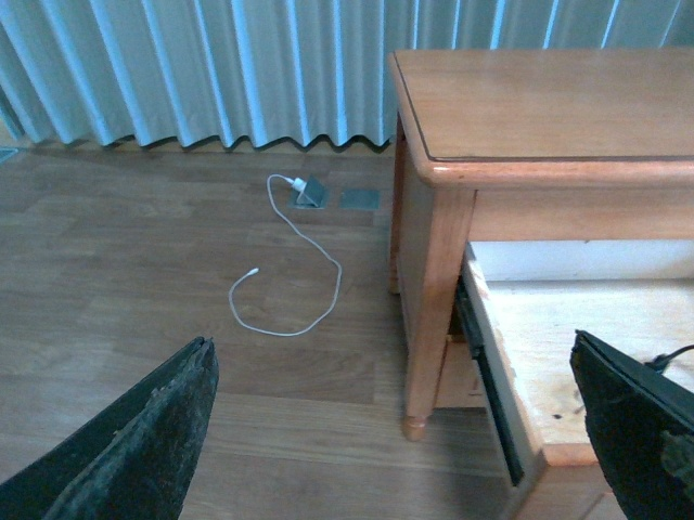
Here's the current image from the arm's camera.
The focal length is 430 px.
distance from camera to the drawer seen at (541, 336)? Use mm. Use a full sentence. As far as I can tell, the drawer seen at (541, 336) is 483 millimeters from the camera.
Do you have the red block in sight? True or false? false
